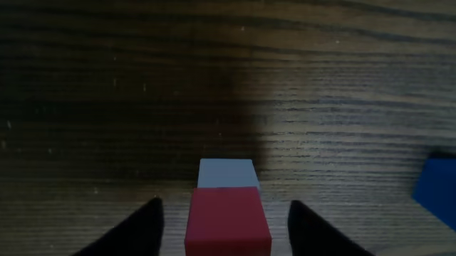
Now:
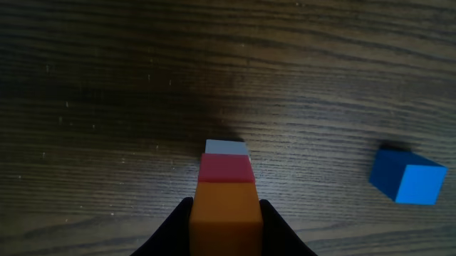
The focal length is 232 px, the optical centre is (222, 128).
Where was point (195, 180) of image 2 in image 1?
[190, 208]
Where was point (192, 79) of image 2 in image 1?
[174, 81]
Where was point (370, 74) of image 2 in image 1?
[423, 59]
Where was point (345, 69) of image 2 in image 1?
[389, 54]
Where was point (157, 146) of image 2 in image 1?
[137, 171]
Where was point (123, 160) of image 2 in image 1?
[95, 190]
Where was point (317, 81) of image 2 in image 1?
[348, 74]
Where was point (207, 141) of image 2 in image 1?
[201, 160]
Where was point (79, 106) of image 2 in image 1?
[26, 126]
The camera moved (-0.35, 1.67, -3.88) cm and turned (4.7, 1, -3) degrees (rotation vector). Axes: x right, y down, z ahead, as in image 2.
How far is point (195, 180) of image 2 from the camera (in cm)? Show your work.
Match in image 1: (190, 208)
Lens distortion: small
Corrected for the turn = (190, 208) rotated by (-4.7, -1, 3) degrees = (180, 228)
Disparity in y = 228 − 180 = 48 px
Pixels from centre = 228 − 128 = 100 px
Depth = (focal length × move down − pixels from centre × move ahead) / disparity = (232 × 1.67 − 100 × (-3.88)) / 48 = (387.44 − (-388)) / 48 = 775.44 / 48 = 16.2 cm
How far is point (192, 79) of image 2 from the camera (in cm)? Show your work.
Match in image 1: (174, 81)
Lens distortion: small
Corrected for the turn = (174, 81) rotated by (-4.7, -1, 3) degrees = (172, 98)
Disparity in x = 172 − 192 = -20 px
Pixels from centre = 172 − 222 = -50 px
Depth = (focal length × move right − pixels from centre × move ahead) / disparity = (232 × (-0.35) − (-50) × (-3.88)) / (-20) = (-81.2 − 194) / (-20) = -275.2 / (-20) = 13.8 cm
